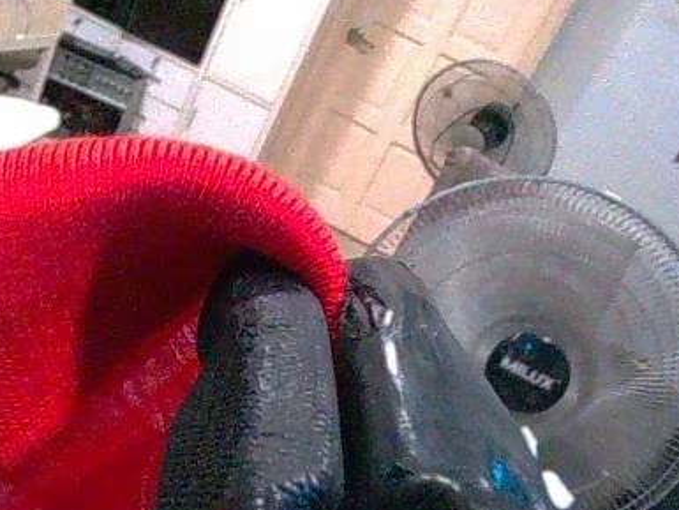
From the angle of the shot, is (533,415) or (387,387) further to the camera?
(533,415)

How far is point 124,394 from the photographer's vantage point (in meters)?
0.100

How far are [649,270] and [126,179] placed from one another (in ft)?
2.582

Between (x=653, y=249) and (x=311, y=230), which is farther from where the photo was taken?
(x=653, y=249)

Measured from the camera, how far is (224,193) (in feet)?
0.247

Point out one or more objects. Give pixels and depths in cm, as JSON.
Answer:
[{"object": "standing fan", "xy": [572, 334], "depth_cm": 79.1}]

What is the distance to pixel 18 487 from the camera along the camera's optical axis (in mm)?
101

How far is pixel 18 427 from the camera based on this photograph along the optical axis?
0.307ft

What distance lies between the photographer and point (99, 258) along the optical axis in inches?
3.21

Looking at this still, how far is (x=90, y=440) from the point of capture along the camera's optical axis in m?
0.102

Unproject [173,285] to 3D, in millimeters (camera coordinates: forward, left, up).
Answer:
(87, 21, -4)

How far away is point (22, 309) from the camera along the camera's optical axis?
0.266 feet

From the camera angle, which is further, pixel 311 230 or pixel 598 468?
pixel 598 468

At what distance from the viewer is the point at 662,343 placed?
30.92 inches

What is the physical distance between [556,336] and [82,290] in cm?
75.9

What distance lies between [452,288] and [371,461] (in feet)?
2.491

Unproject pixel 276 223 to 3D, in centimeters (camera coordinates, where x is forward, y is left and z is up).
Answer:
(7.6, 0.7, 0.3)

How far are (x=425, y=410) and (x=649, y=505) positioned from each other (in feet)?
2.817
